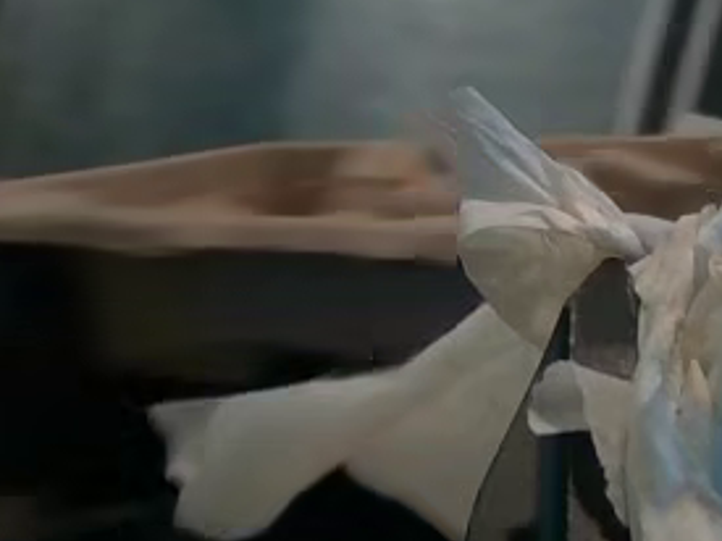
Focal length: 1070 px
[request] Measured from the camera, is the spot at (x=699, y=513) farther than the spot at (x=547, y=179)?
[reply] no
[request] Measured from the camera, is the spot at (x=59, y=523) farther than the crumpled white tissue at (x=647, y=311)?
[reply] yes
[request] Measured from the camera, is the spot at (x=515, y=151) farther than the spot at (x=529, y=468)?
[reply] yes
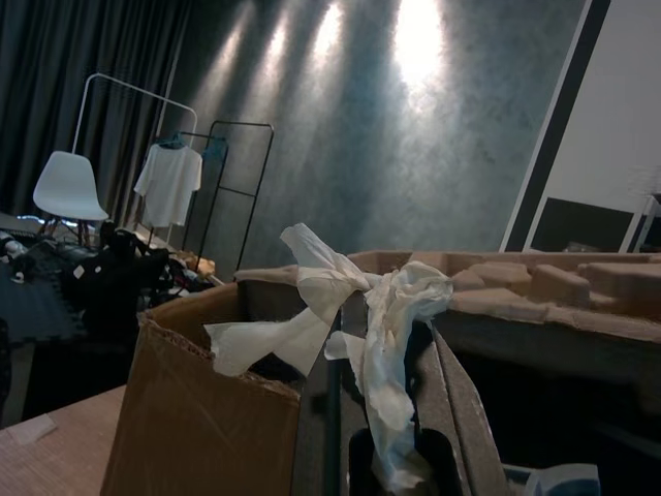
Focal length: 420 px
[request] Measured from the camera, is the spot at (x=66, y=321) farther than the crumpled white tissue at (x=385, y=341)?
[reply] yes
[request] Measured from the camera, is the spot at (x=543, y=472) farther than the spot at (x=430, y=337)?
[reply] yes
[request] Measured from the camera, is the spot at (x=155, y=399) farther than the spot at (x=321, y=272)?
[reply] yes
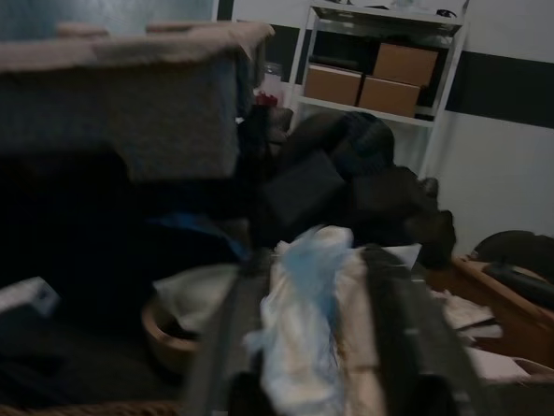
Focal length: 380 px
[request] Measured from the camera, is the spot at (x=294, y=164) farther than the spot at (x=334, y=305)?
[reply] yes
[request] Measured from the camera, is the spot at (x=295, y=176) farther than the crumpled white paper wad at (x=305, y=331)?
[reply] yes
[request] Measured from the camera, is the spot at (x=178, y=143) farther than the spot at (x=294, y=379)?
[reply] yes
